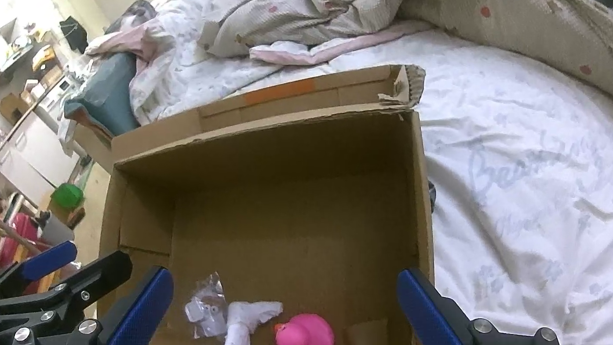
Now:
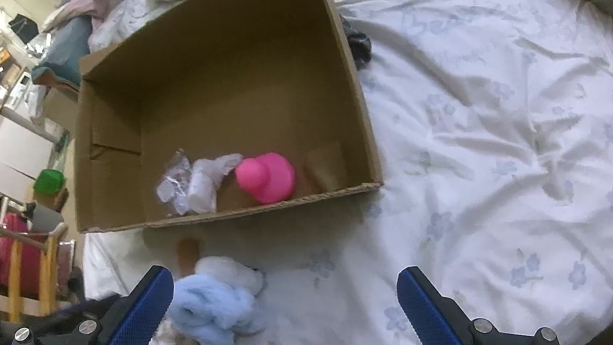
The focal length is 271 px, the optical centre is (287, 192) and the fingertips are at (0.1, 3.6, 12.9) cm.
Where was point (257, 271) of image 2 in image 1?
out of view
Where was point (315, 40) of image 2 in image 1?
[389, 197]
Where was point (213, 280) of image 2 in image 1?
out of view
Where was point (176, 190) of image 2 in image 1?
[205, 314]
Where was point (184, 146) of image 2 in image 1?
[220, 270]
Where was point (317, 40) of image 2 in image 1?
[390, 198]
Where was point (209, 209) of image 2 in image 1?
out of view
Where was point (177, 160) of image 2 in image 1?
[210, 282]
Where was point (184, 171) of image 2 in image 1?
[216, 296]
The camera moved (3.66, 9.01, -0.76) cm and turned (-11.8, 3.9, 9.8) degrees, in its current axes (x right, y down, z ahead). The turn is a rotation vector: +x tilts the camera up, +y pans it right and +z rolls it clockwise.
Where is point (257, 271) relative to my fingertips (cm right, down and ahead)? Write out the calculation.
In image 1: out of view, so can't triangulate
Estimated depth ≈ 21.0 cm
Right of the camera ≈ -2.4 cm
Down from the camera ≈ 6.4 cm
Offset = (right, down, depth) - fingertips = (-2.4, 6.4, 21.0) - (0.1, 3.6, 12.9) = (-2.5, 2.8, 8.1) cm
Is that point where the fingertips would close? no
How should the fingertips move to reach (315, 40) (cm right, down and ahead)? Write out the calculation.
In image 1: (389, 197)
Lens distortion: too large to triangulate
Estimated depth ≈ 24.3 cm
Right of the camera ≈ 2.9 cm
Down from the camera ≈ -15.4 cm
Offset = (right, down, depth) - fingertips = (2.9, -15.4, 24.3) - (0.1, 3.6, 12.9) = (2.8, -19.0, 11.4) cm
Is that point where the fingertips would close? no
